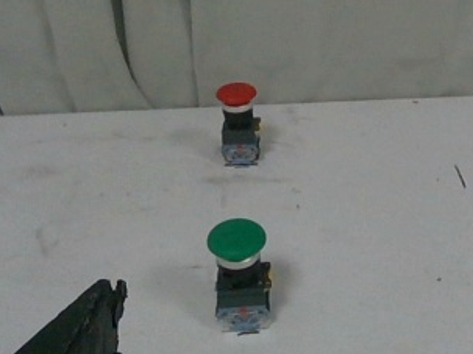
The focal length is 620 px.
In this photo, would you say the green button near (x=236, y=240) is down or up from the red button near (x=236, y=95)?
down
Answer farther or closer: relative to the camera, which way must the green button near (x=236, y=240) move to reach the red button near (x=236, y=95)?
farther
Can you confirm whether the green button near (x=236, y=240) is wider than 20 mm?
yes
